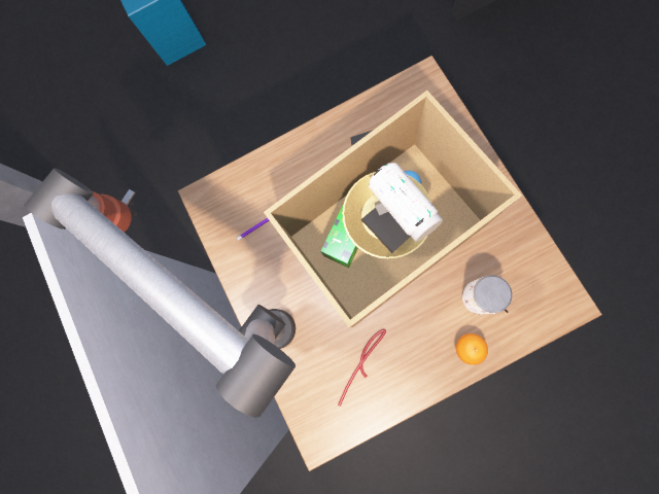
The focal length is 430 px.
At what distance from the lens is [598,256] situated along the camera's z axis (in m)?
1.825

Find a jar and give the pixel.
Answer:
[405,201]

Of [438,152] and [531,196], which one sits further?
[531,196]

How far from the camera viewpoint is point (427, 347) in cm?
93.3

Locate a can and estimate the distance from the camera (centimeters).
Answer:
(487, 294), 83.4 centimeters

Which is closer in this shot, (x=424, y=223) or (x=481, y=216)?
(x=424, y=223)

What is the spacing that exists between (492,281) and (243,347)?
52.8cm

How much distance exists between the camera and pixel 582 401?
1.733 m

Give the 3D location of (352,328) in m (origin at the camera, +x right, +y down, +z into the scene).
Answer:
(0.051, 0.182, 0.954)

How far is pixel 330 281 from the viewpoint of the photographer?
97.5 cm

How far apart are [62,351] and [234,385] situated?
6.135 feet

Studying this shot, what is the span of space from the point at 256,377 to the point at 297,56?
6.430ft

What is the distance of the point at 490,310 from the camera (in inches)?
32.61

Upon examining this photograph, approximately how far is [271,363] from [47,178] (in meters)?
0.476

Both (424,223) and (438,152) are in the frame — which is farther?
(438,152)

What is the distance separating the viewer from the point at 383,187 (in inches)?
31.02

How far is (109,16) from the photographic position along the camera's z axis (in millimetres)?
2265

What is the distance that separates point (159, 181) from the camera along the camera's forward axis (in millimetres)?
2074

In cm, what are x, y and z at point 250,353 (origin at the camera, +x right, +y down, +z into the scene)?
(-9.3, 12.6, 50.8)
